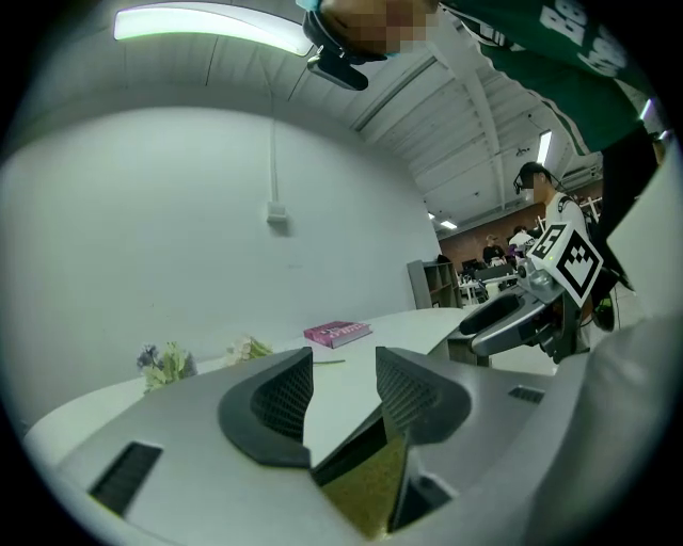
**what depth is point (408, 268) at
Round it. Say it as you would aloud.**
one hundred twenty-nine centimetres

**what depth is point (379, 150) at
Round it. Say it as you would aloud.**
one hundred fifty-three centimetres

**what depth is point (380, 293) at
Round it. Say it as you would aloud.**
one hundred five centimetres

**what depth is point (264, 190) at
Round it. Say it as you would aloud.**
seventy-one centimetres

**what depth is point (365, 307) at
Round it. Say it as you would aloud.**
ninety-five centimetres

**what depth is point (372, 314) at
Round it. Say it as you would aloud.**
ninety-eight centimetres

